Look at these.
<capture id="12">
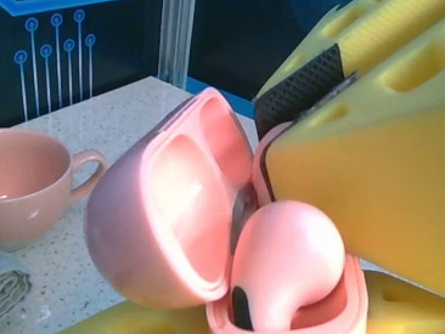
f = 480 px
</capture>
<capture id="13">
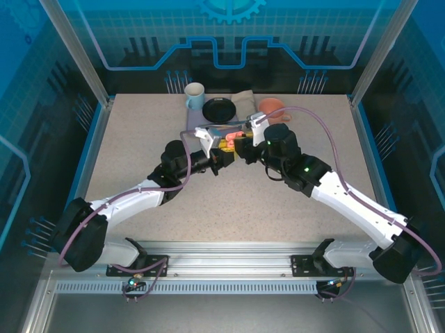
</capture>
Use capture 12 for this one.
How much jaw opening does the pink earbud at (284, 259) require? ~1.4 cm
